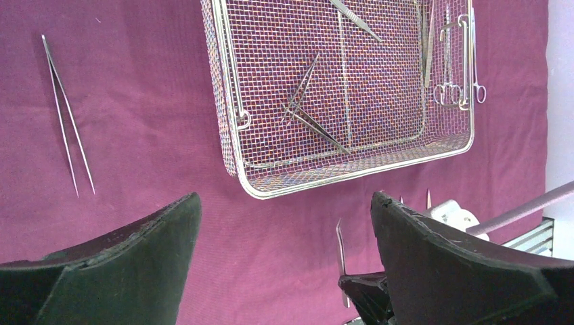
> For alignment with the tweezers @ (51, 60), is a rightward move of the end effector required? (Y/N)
N
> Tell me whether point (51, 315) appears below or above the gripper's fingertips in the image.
below
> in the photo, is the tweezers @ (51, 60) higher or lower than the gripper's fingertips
higher
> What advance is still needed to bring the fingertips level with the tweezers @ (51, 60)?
132 mm
